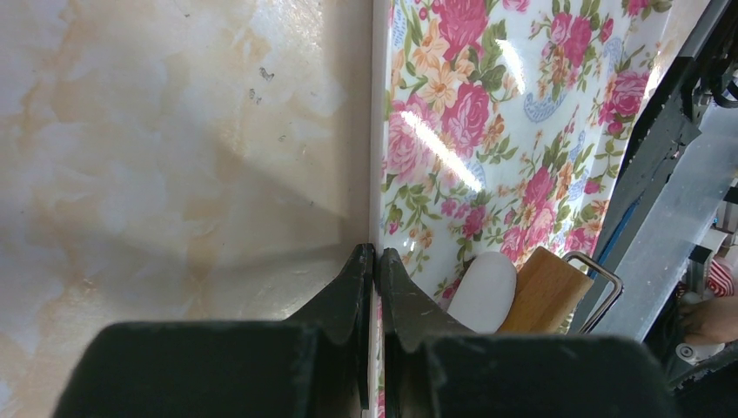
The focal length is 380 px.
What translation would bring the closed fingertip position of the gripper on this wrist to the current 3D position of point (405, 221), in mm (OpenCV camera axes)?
(13, -14, 11)

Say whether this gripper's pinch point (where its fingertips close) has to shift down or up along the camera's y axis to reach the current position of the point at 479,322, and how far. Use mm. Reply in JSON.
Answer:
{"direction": "down", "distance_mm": 36}

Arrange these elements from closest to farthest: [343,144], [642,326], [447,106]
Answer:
1. [343,144]
2. [447,106]
3. [642,326]

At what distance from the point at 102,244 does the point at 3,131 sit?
0.03m

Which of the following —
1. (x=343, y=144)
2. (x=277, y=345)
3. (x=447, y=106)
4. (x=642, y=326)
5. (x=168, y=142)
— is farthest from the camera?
(x=642, y=326)

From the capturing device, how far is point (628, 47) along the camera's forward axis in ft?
0.74

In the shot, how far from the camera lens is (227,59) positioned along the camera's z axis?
0.10 metres

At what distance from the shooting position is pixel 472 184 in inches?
7.05

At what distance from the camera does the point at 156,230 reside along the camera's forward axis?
0.329ft

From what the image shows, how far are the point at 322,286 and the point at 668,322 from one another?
1.07m

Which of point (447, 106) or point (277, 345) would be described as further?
point (447, 106)

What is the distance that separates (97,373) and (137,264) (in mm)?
81

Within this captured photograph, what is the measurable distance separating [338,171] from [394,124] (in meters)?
0.03

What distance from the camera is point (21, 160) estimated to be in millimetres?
78

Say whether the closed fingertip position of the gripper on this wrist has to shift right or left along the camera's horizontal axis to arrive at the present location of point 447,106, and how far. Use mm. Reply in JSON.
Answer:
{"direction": "right", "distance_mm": 29}

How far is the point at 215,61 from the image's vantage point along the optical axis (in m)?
0.10

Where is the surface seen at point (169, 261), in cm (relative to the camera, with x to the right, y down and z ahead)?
(-5.8, 1.5, 10.6)

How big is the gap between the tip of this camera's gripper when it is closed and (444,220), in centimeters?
4.3

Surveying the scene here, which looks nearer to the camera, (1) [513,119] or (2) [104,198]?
(2) [104,198]

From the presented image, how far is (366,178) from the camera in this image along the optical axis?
0.14 metres

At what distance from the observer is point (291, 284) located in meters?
0.14

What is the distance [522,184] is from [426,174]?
3.03 inches

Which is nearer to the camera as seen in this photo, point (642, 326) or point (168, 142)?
point (168, 142)

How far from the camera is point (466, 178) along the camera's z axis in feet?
0.57

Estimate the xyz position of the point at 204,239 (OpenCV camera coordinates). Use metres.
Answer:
(-0.050, 0.009, 0.110)

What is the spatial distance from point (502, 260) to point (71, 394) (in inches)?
7.54

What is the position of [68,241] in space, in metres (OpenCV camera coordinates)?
(-0.073, 0.008, 0.089)
